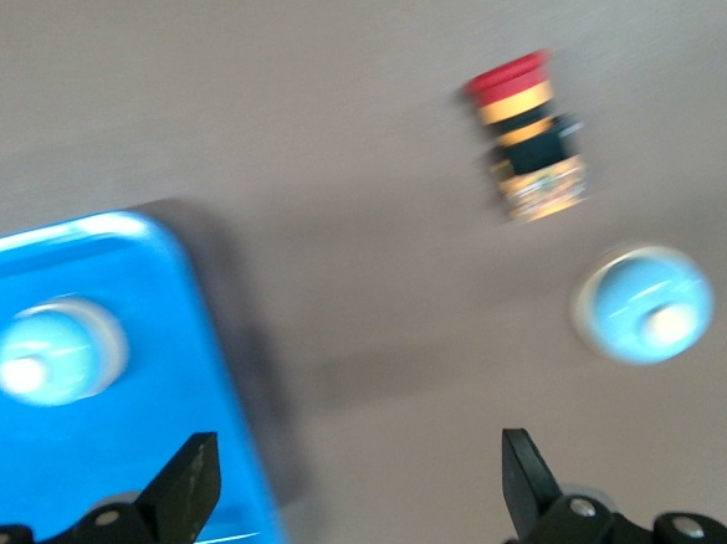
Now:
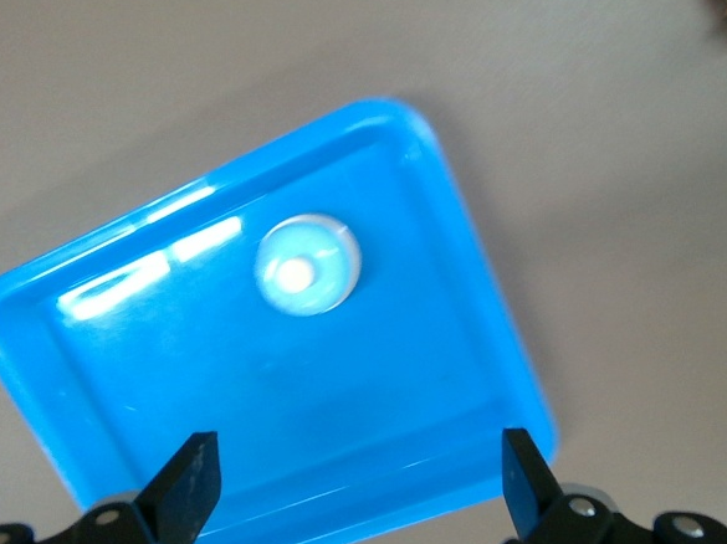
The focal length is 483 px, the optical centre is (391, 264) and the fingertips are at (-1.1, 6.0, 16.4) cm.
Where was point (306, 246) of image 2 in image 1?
[45, 343]
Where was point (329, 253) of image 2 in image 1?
[76, 350]
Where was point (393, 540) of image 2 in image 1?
out of view
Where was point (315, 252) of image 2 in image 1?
[54, 351]
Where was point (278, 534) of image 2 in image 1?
out of view
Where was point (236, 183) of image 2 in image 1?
out of view
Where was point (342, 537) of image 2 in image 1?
out of view
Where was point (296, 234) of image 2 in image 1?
[39, 327]
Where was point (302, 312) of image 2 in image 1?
[47, 402]
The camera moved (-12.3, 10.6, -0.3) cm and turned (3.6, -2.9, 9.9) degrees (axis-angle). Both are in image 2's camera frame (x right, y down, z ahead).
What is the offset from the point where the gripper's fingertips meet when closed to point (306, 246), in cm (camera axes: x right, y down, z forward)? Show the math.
Same point in image 1: (45, 343)
Lens distortion: small
Corrected for the turn = (45, 343) rotated by (-3.6, 2.9, -9.9) degrees = (96, 427)
Shift in x = 96 - 306 = -210 px
Pixels from centre = 96 - 391 = -295 px
Depth = (focal length * move right - pixels from centre * move ahead) / shift = (483 * (-12.3) - (-295) * (-0.3)) / (-210) = (-5940.9 - 88.5) / (-210) = -6029.4 / (-210) = 28.7 cm
Right of the camera = (x - centre x) * depth / focal length = (306 - 391) * 28.7 / 483 = -5.1 cm
Down from the camera = (y - centre y) * depth / focal length = (246 - 264) * 28.7 / 483 = -1.1 cm
From the fingertips = (right, down, depth) - fingertips = (-5.1, -1.1, 28.7) - (-1.1, 6.0, 16.4) = (-4.0, -7.1, 12.3) cm
Between the fingers? no
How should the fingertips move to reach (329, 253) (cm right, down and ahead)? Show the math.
Same point in image 1: (76, 350)
Lens distortion: small
Corrected for the turn = (76, 350) rotated by (-3.6, 2.9, -9.9) degrees = (126, 429)
Shift in x = 126 - 329 = -203 px
Pixels from centre = 126 - 391 = -265 px
Depth = (focal length * move right - pixels from centre * move ahead) / shift = (483 * (-12.3) - (-265) * (-0.3)) / (-203) = (-5940.9 - 79.5) / (-203) = -6020.4 / (-203) = 29.7 cm
Right of the camera = (x - centre x) * depth / focal length = (329 - 391) * 29.7 / 483 = -3.8 cm
Down from the camera = (y - centre y) * depth / focal length = (253 - 264) * 29.7 / 483 = -0.7 cm
From the fingertips = (right, down, depth) - fingertips = (-3.8, -0.7, 29.7) - (-1.1, 6.0, 16.4) = (-2.7, -6.7, 13.3) cm
Between the fingers? no
